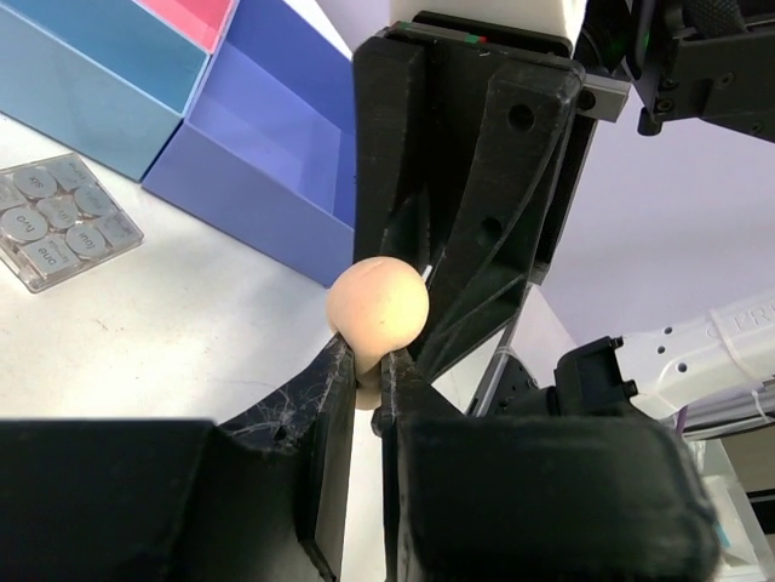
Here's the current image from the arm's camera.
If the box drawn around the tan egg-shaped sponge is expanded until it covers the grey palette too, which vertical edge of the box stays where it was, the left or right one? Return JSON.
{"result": "right"}
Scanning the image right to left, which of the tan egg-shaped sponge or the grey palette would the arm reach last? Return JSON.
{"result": "the grey palette"}
